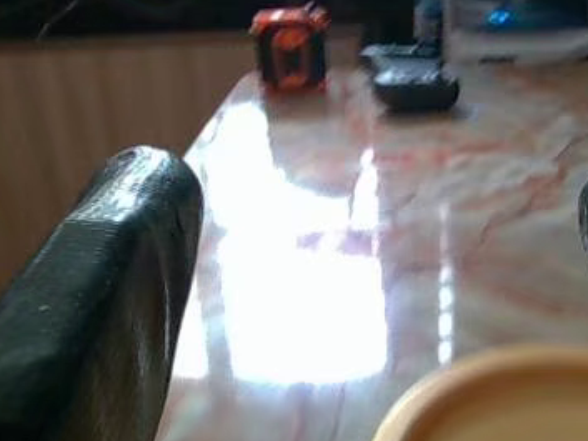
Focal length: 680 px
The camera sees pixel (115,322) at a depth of 68 mm.
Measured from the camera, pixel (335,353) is 331 mm away.
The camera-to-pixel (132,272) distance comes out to 74 mm.
